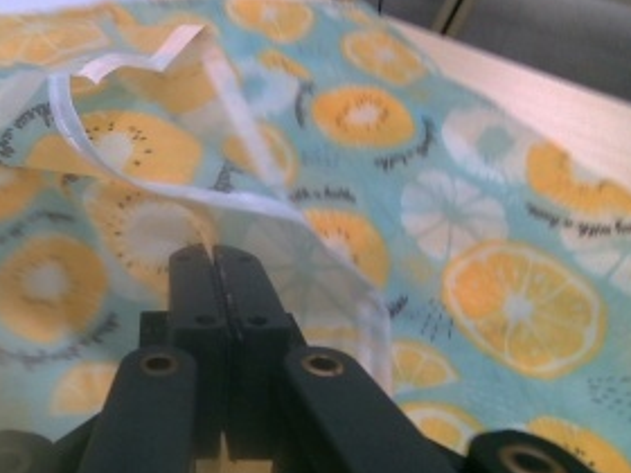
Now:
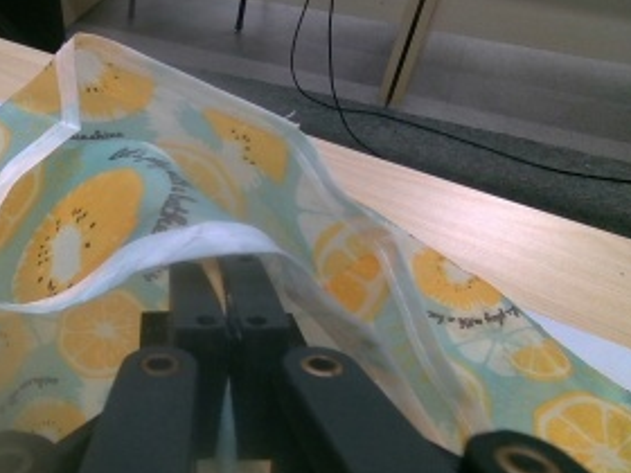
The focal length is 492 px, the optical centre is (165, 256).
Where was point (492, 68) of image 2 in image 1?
[551, 25]
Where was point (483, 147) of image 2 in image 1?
hidden
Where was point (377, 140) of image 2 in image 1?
hidden
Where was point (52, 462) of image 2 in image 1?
on the gripper
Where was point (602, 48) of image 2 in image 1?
out of view
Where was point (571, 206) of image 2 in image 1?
hidden
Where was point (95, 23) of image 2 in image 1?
out of view
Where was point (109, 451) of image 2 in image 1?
on the gripper
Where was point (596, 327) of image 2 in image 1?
out of view
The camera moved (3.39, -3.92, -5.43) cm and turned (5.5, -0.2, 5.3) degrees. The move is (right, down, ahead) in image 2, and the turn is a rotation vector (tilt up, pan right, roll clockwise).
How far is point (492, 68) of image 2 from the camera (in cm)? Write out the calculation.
Same point in image 1: (551, 25)
Lens distortion: small
Corrected for the turn = (551, 25) rotated by (-5.5, 0.2, -5.3) degrees = (517, 47)
Parallax in x = 517 - 492 = 25 px
Pixels from centre = 517 - 165 = 352 px
Depth = (focal length * move right - pixels from centre * move ahead) / parallax = (492 * 3.39 - 352 * (-5.43)) / 25 = (1667.88 - (-1911.36)) / 25 = 3579.24 / 25 = 143.2 cm
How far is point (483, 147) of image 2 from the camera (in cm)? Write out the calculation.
Same point in image 1: hidden, so can't triangulate
Depth by eye: about 125.8 cm
